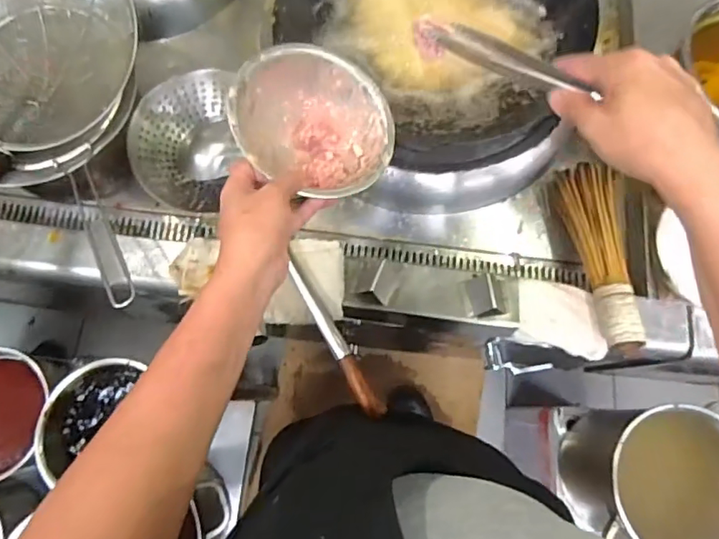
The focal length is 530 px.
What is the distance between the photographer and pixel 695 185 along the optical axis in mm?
333

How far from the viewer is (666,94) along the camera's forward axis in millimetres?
343

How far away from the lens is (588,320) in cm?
76.0

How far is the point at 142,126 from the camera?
0.77 meters

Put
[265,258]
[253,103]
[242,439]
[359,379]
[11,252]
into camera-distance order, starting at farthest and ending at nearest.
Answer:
[242,439], [11,252], [359,379], [253,103], [265,258]

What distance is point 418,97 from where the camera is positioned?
70.4cm

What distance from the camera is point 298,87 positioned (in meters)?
0.58

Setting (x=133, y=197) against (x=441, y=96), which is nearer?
(x=441, y=96)

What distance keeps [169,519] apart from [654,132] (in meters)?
0.40

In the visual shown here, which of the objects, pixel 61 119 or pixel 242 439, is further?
pixel 242 439

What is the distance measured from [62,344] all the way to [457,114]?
1.25 metres

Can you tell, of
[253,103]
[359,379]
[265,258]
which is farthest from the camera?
[359,379]

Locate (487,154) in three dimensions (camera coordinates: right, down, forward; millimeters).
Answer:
(187, -170, 770)

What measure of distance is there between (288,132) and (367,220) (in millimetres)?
567

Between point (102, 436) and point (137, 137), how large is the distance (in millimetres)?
532

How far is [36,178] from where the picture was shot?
67.7 centimetres

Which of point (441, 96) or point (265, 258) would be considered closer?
point (265, 258)

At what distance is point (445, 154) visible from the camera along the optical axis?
762 millimetres

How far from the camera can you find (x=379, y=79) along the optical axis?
0.71 meters

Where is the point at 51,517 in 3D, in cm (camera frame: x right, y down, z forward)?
(-18.2, 14.5, 32.9)

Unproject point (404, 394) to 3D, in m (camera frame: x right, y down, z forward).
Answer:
(0.118, 0.318, 1.417)

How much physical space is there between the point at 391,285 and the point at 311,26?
0.38 m

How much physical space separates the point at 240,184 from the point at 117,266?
0.575 feet
